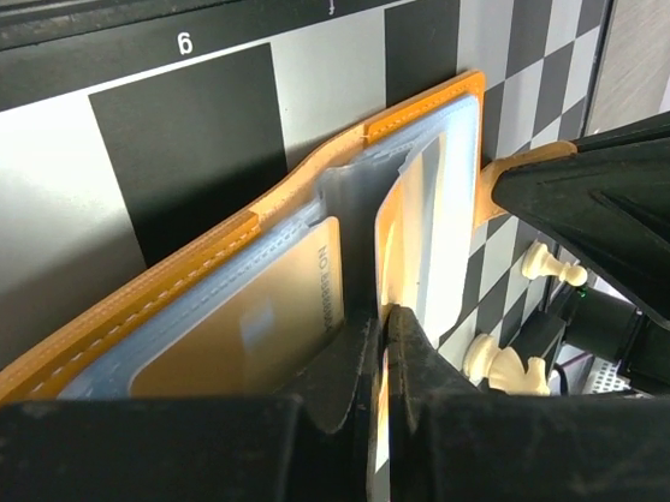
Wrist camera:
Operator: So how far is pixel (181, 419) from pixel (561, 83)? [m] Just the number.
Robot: 0.241
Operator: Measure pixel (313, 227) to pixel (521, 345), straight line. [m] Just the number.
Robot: 0.251
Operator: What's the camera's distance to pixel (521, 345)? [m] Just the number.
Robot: 0.321
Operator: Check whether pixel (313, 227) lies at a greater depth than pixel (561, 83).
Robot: No.
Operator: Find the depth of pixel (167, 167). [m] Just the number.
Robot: 0.092
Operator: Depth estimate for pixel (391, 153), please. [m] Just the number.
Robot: 0.129
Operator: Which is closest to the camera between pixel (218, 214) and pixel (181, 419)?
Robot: pixel (181, 419)
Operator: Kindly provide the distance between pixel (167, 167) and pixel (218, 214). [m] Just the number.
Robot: 0.015
